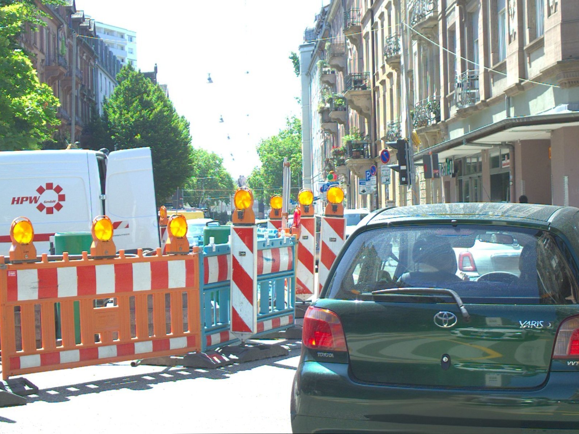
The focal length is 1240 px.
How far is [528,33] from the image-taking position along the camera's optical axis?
28.9m

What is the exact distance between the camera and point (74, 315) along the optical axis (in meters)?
12.7

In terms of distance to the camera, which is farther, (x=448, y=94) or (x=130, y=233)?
(x=448, y=94)

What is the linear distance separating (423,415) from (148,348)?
5976 mm

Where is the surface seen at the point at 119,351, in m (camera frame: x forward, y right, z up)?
(10.86, -1.49, -1.17)

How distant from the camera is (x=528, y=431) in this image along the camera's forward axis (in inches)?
215

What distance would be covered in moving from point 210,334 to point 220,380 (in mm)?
1156

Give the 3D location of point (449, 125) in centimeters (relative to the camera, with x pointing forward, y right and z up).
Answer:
(4129, 531, 302)

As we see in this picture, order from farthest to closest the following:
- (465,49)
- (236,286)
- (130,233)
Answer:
1. (465,49)
2. (130,233)
3. (236,286)

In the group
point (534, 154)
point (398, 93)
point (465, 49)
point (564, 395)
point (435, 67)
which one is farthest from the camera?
point (398, 93)

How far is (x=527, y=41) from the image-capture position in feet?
95.4

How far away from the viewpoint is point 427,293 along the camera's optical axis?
5.96 meters

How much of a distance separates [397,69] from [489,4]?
24173 millimetres

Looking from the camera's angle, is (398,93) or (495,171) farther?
(398,93)

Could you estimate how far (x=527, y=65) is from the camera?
94.6ft

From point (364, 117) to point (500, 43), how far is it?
143 ft

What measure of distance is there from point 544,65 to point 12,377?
2016 cm

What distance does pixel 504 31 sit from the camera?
3245 cm

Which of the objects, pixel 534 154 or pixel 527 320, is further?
pixel 534 154

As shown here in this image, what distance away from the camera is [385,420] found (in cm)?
564

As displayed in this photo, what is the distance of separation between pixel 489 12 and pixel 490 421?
3106cm

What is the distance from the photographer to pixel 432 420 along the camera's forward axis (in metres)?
5.58

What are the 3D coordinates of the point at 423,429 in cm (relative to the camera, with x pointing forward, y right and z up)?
(563, 61, -96)
